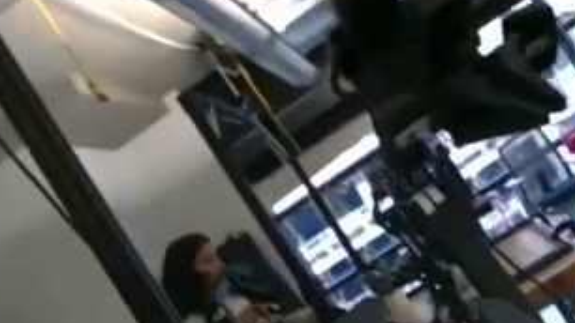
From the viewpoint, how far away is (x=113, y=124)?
16.295 ft

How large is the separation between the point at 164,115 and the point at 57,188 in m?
4.356

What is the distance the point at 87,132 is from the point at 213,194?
101.1 centimetres

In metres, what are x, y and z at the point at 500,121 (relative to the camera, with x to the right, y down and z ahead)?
(0.148, -0.028, 0.412)

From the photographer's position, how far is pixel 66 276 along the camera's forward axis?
4016mm

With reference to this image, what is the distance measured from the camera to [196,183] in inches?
192.18

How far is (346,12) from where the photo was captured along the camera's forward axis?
18.61 inches

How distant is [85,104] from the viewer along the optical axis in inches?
177.95

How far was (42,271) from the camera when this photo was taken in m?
4.083

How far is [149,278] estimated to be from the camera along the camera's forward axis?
745mm

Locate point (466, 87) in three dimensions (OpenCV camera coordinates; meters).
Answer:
(0.124, -0.051, 0.414)

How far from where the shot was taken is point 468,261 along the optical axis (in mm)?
679

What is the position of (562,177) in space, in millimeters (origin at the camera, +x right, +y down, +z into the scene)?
(2037, 108, 4294)

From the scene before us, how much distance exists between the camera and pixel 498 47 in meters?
0.435
